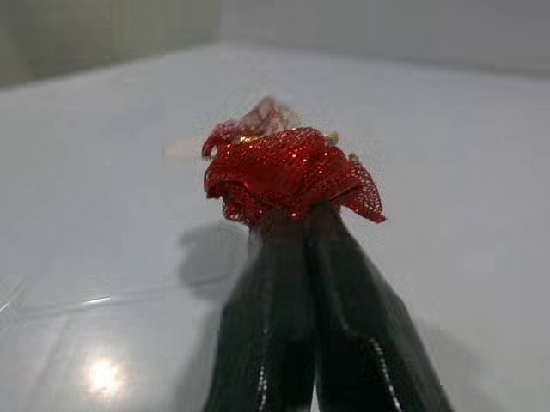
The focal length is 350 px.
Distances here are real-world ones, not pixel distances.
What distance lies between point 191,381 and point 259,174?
90 mm

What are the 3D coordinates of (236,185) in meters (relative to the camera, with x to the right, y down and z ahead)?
(-0.012, -0.006, 0.112)

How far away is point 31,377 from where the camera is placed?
141mm

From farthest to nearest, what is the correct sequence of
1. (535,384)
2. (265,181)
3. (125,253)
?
(125,253) > (535,384) > (265,181)

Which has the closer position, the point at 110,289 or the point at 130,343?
the point at 130,343

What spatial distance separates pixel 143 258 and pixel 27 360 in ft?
0.217

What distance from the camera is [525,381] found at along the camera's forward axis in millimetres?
138

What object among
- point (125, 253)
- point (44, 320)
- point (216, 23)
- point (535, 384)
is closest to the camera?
point (535, 384)

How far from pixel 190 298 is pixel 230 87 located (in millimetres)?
351

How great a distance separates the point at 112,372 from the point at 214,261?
7.0 cm

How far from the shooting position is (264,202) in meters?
0.106

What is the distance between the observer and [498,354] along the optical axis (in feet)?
0.481

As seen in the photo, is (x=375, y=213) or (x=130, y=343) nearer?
(x=375, y=213)

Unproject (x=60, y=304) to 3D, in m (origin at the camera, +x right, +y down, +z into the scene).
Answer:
(-0.105, 0.049, 0.169)

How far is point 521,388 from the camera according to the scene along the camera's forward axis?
0.445 ft

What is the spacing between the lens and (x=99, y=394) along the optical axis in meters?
0.134

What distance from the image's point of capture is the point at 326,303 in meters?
0.064

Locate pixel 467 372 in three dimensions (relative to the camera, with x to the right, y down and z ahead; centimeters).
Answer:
(7.8, 6.9, 14.0)

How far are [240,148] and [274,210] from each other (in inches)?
1.08

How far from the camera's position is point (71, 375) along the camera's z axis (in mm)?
141

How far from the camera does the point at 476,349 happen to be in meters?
0.148

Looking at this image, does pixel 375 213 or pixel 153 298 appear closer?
pixel 375 213

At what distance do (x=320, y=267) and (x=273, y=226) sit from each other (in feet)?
0.069
